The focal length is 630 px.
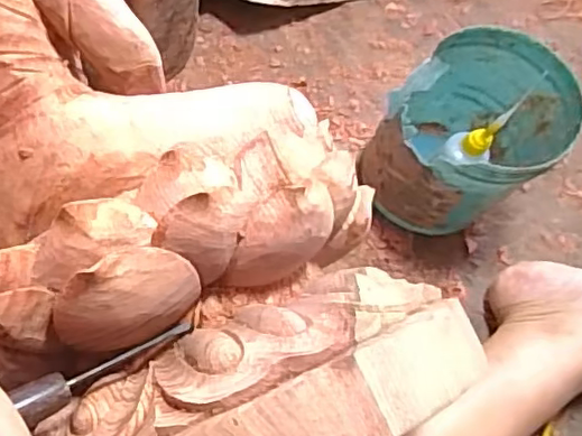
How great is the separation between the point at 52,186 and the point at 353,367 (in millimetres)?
137

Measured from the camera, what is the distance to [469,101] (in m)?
0.54

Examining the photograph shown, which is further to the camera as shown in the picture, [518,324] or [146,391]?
[518,324]

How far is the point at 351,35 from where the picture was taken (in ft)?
1.99

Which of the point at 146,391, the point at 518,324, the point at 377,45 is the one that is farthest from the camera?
the point at 377,45

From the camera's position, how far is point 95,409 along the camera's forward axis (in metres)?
0.22

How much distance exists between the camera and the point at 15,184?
25.1 cm

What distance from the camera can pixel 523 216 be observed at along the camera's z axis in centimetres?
56.9

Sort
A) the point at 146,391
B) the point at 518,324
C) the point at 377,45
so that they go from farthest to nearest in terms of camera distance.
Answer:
1. the point at 377,45
2. the point at 518,324
3. the point at 146,391

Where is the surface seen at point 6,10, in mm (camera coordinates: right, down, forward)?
(-127, -93, 266)

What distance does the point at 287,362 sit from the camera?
0.711 feet

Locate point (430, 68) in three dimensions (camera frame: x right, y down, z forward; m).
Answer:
(0.091, -0.103, 0.473)

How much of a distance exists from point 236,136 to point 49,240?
9.9cm

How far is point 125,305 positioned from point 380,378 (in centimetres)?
9.2

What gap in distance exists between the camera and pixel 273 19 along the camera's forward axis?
59.9 centimetres

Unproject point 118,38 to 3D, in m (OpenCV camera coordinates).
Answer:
(-0.076, -0.079, 0.271)

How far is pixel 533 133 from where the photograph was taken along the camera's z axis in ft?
1.67

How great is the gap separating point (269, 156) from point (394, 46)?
39.0 centimetres

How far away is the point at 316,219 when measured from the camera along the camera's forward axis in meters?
0.26

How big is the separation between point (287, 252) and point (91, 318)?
81mm

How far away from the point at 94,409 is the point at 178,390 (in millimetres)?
34

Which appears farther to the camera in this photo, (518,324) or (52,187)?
(518,324)
